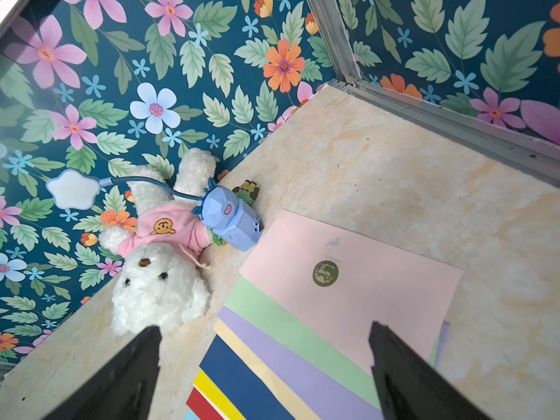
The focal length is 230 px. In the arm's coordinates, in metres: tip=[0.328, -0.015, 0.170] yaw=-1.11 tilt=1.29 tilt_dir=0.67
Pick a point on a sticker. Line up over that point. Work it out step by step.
Sticker: at (326, 270)
Going straight down, the gripper lands at: (377, 393)
Error right in the image ≈ -0.021 m
Error up in the image ≈ 0.108 m
Image right, in the arm's axes = (cos(yaw), sin(yaw)) = (cos(-1.11), sin(-1.11)) = (0.445, -0.896)
Image up, in the arm's axes = (-sin(yaw), cos(yaw)) = (0.896, 0.445)
Move = error right × image right + error up × image up = -0.021 × (0.445, -0.896) + 0.108 × (0.896, 0.445) = (0.087, 0.067) m
Goal = tip + move = (0.328, -0.015) + (0.087, 0.067) = (0.415, 0.052) m
Distance to move = √(0.087² + 0.067²) = 0.110 m
Lined up before the move (within 0.02 m)? 0.110 ≥ 0.02, so no
